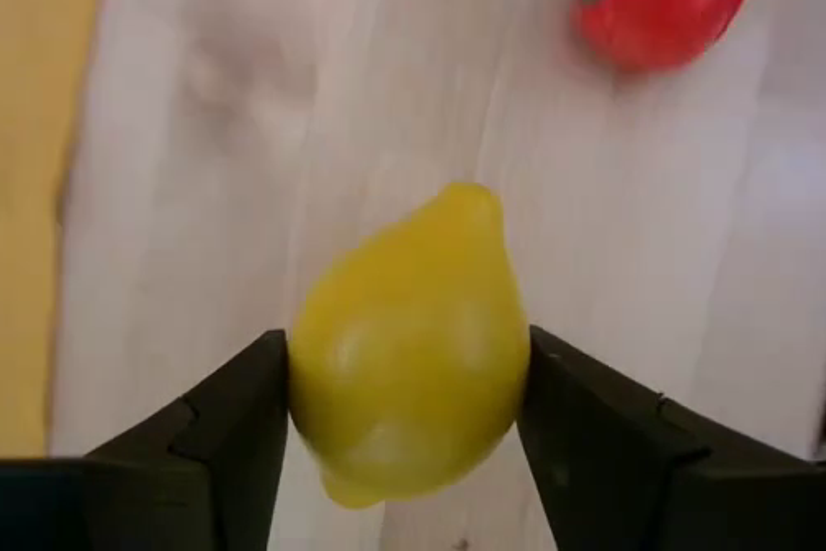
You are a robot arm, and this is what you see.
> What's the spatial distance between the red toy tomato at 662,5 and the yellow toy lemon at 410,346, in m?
0.119 metres
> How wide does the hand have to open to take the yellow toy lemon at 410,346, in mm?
41 millimetres
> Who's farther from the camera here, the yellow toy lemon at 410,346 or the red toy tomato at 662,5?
the red toy tomato
